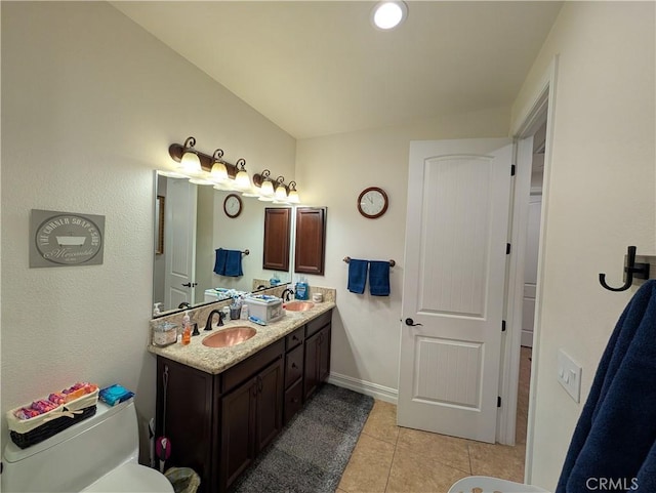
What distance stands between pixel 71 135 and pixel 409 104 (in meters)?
2.13

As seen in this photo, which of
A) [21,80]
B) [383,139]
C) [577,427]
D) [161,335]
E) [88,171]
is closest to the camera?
[577,427]

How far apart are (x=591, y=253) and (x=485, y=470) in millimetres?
1767

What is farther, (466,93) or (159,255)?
(466,93)

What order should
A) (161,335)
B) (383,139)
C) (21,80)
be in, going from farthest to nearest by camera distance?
(383,139), (161,335), (21,80)

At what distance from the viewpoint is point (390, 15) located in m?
1.25

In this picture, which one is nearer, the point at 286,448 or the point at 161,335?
the point at 161,335

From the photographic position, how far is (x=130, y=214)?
1.43 metres

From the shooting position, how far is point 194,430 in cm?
143

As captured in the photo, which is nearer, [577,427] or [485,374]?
[577,427]

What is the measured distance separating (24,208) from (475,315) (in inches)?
103

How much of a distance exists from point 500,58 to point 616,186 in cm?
122

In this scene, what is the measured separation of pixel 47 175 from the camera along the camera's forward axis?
1121mm

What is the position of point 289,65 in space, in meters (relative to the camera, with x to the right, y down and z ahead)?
(-0.25, -1.16, 1.66)

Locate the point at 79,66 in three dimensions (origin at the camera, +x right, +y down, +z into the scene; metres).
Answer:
(-1.14, -0.83, 1.19)

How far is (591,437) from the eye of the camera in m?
0.55

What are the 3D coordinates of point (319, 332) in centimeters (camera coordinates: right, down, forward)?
(-8, 82, 249)

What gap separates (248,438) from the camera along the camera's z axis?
1.62 m

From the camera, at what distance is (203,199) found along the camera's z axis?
1.93 metres

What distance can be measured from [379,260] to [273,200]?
1213mm

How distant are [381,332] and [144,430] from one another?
6.27 ft

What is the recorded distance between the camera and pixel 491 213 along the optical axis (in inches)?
76.0

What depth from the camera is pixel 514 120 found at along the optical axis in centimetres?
196
